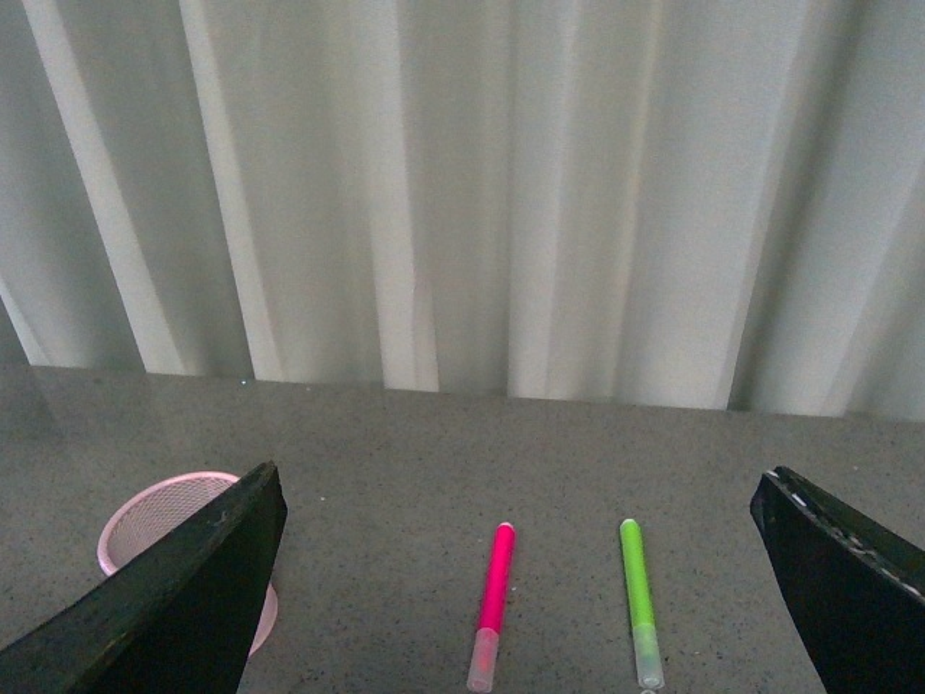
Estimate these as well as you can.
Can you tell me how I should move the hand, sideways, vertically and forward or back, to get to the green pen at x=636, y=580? The fingertips need to go 11.7 centimetres right, 28.0 centimetres down and 20.1 centimetres forward.
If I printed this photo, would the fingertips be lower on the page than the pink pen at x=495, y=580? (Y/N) N.
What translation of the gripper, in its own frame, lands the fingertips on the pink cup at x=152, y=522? In the gripper's own frame, the offset from the fingertips to the pink cup at x=152, y=522 is 21.9 centimetres left, 22.2 centimetres down and 20.1 centimetres forward.
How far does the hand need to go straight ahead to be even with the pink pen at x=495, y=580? 20.4 centimetres forward.
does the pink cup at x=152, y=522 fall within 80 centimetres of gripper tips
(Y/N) Y
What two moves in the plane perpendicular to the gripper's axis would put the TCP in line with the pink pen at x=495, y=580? The alignment correction needed for the pink pen at x=495, y=580 in gripper coordinates is 1.5 centimetres right and 28.3 centimetres down.
